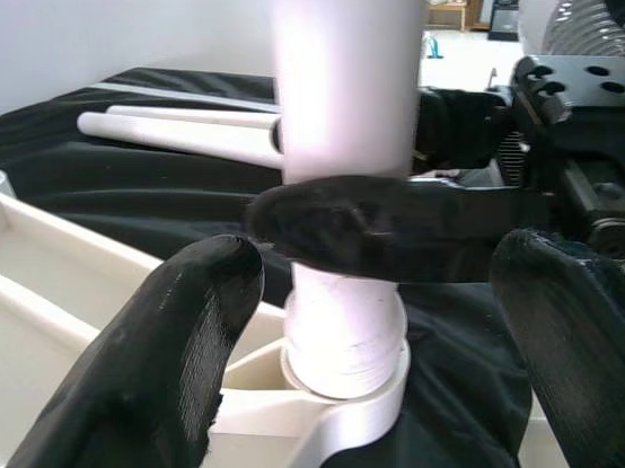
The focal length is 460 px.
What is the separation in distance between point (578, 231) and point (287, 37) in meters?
0.084

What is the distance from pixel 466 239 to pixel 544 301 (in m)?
0.035

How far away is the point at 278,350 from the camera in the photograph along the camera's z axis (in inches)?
7.76

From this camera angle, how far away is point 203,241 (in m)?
0.091

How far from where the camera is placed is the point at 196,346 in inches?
2.68

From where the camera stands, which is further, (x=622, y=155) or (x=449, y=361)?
(x=449, y=361)

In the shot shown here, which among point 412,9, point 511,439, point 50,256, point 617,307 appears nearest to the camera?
point 617,307

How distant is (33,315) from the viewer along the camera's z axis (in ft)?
0.741

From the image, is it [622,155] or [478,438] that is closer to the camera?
[622,155]

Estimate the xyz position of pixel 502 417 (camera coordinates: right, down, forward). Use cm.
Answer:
(8.5, 8.2, 20.1)

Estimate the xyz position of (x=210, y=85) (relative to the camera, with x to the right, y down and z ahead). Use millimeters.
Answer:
(-139, -203, 630)

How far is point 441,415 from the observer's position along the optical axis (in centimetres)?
20.2

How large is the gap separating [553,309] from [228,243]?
0.061m

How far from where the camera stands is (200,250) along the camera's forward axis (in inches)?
3.35

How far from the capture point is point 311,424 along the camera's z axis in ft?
0.578

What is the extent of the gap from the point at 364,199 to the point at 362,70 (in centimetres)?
3.0

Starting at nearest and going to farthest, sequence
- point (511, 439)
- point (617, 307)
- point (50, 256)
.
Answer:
1. point (617, 307)
2. point (511, 439)
3. point (50, 256)

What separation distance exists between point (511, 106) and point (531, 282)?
9.0 cm

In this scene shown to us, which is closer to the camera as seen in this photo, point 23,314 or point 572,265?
point 572,265

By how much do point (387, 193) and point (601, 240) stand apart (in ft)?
0.167

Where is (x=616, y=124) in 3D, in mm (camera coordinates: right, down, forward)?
(77, -28, 111)

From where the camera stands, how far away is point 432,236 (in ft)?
0.363

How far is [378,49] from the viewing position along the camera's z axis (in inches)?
4.10
